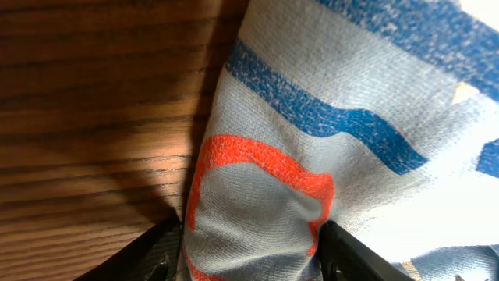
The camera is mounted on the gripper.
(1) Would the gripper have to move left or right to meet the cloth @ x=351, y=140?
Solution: Right.
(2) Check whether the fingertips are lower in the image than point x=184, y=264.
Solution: No.
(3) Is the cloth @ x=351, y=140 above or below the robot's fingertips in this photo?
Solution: Above.
